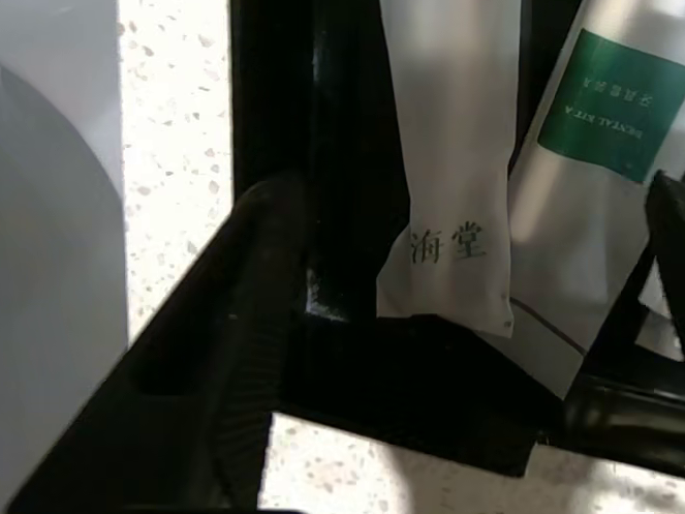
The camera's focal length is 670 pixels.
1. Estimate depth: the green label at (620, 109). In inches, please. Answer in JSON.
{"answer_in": 5.7}
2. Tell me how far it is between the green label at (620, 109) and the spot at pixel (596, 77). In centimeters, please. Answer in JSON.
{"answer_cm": 0.9}
